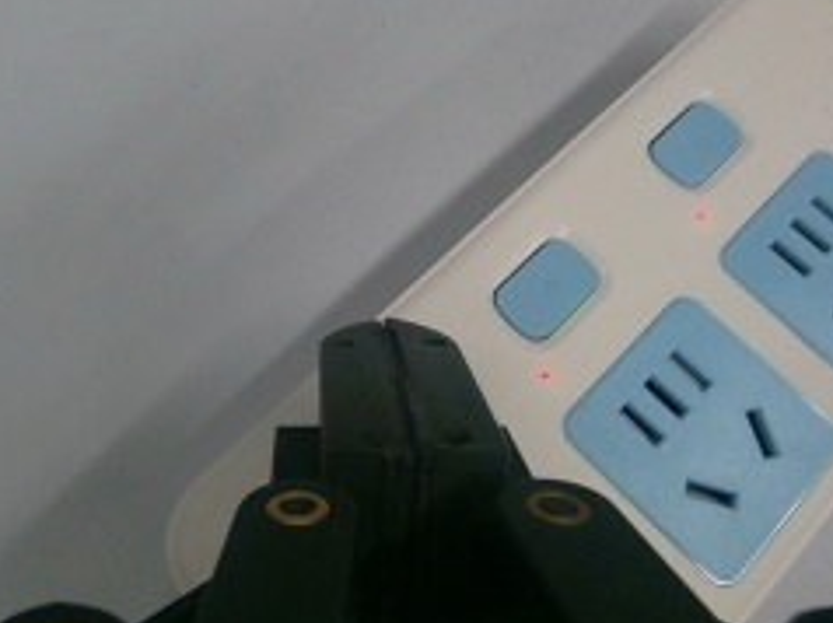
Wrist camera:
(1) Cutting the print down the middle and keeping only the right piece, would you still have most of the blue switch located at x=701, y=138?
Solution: yes
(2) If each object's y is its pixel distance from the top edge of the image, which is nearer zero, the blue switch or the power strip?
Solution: the blue switch
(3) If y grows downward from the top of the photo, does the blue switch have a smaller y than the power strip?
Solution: yes
